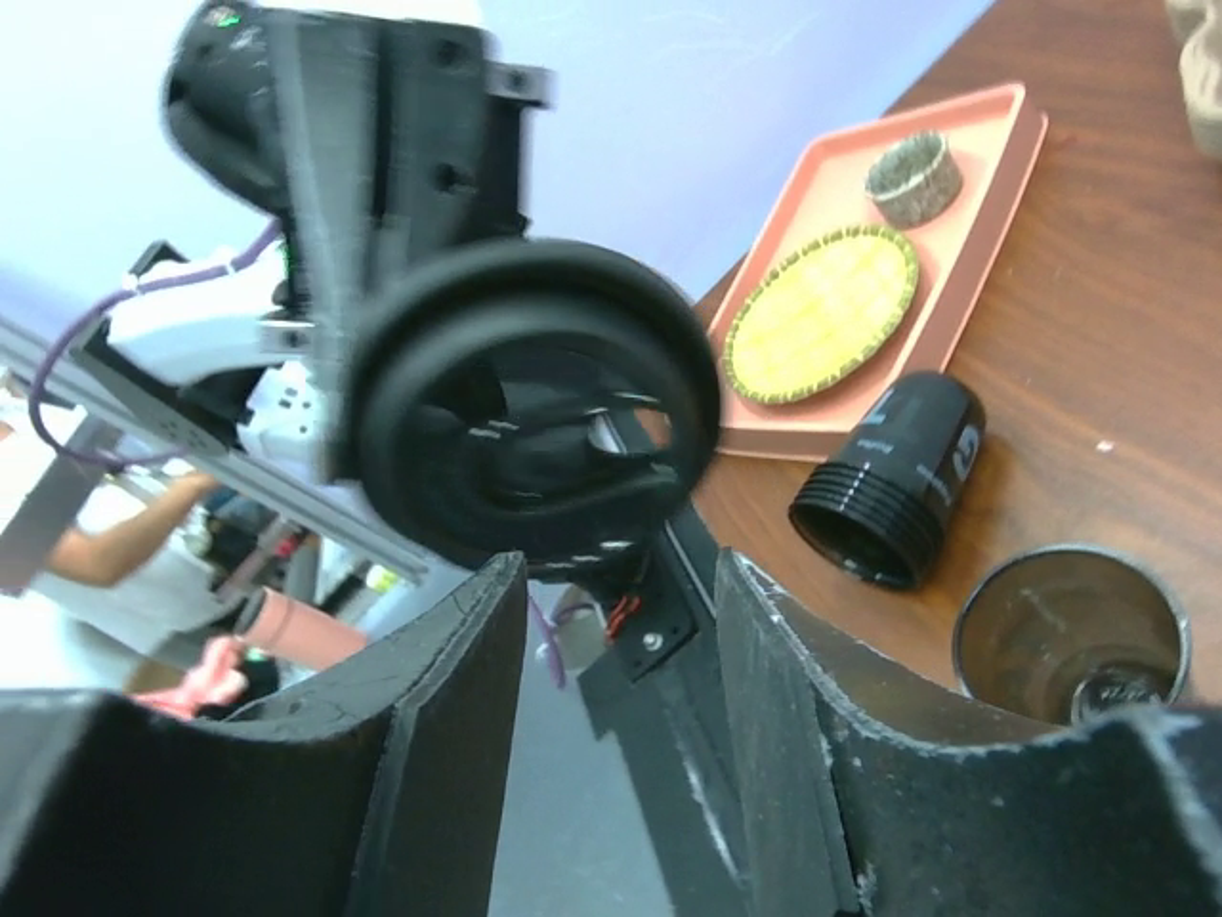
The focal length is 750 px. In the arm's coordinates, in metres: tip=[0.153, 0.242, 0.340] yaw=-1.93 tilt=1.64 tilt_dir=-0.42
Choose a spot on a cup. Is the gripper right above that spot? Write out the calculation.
Cup: at (1072, 635)
Spot straight below the gripper: (1121, 911)
Error right in the image ~ 0.036 m (measured parallel to the ground, though from here the point appears left of the landing spot)
Error up in the image ~ 0.107 m
Image right, in the arm's axes = (cos(yaw), sin(yaw)) = (cos(-1.93), sin(-1.93)) = (-0.352, -0.936)
Image up, in the arm's axes = (-sin(yaw), cos(yaw)) = (0.936, -0.352)
Move = error right * image right + error up * image up = 0.036 * (-0.352, -0.936) + 0.107 * (0.936, -0.352) = (0.087, -0.071) m
Goal = tip + move = (0.153, 0.242) + (0.087, -0.071) = (0.240, 0.171) m
Length of the move = sqrt(0.087**2 + (-0.071)**2) = 0.112 m
Lined up (within 0.02 m)? 0.112 >= 0.02, so no
